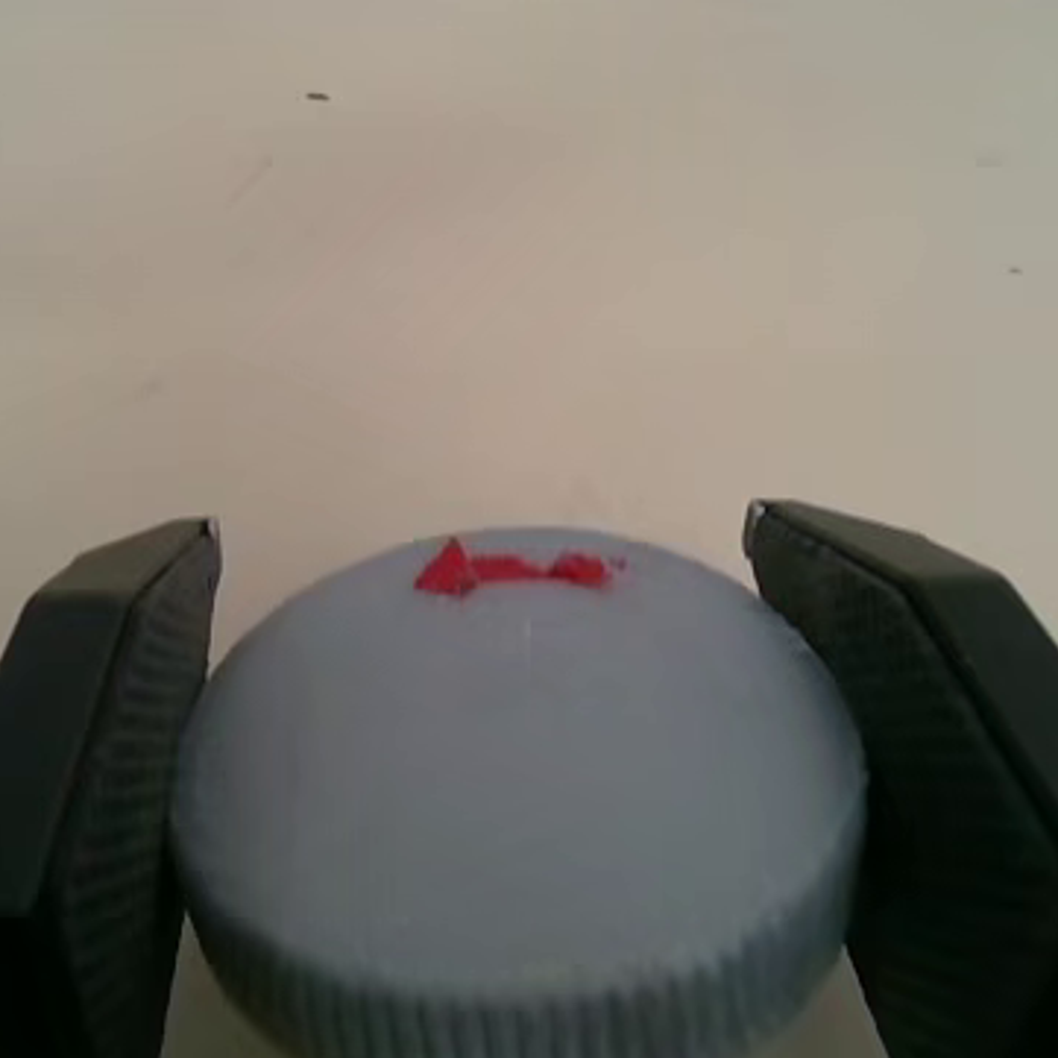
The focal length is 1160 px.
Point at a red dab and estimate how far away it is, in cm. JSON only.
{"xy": [455, 570], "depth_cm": 9.1}
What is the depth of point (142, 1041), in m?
0.068
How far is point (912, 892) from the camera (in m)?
0.070
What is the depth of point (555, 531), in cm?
9.4
